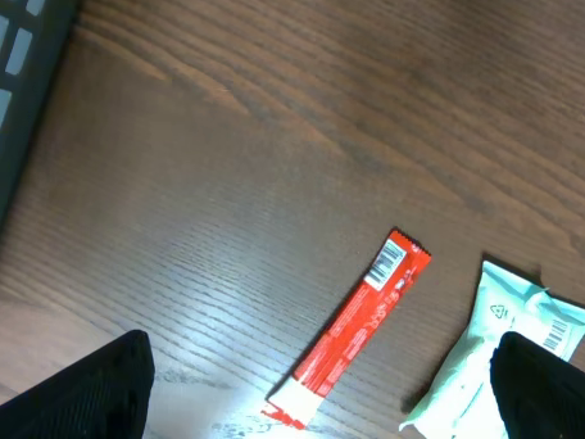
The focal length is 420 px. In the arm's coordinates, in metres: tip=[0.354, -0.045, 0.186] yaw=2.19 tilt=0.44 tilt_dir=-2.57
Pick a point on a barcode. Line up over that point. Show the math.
Barcode: at (390, 257)
Spot straight below the gripper: (309, 251)
Error right in the image ≈ 0.055 m
Error up in the image ≈ -0.002 m
Image right, in the arm's axes = (cos(yaw), sin(yaw)) = (cos(2.19), sin(2.19)) = (-0.580, 0.814)
Image up, in the arm's axes = (-sin(yaw), cos(yaw)) = (-0.814, -0.580)
Move = error right * image right + error up * image up = 0.055 * (-0.580, 0.814) + (-0.002) * (-0.814, -0.580) = (-0.030, 0.046) m
New position = tip + move = (0.354, -0.045) + (-0.030, 0.046) = (0.324, 0.001) m
Distance to move = sqrt((-0.030)^2 + 0.046^2) = 0.055 m
Lined up already (within 0.02 m)? 0.055 >= 0.02, so no
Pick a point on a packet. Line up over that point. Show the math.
Packet: at (457, 412)
Spot straight below the gripper: (309, 251)
Error right in the image ≈ 0.097 m
Error up in the image ≈ -0.101 m
Image right, in the arm's axes = (cos(yaw), sin(yaw)) = (cos(2.19), sin(2.19)) = (-0.580, 0.814)
Image up, in the arm's axes = (-sin(yaw), cos(yaw)) = (-0.814, -0.580)
Move = error right * image right + error up * image up = 0.097 * (-0.580, 0.814) + (-0.101) * (-0.814, -0.580) = (0.026, 0.138) m
New position = tip + move = (0.354, -0.045) + (0.026, 0.138) = (0.380, 0.093) m
Distance to move = sqrt(0.026^2 + 0.138^2) = 0.140 m
Lined up already (within 0.02 m)? 0.140 >= 0.02, so no
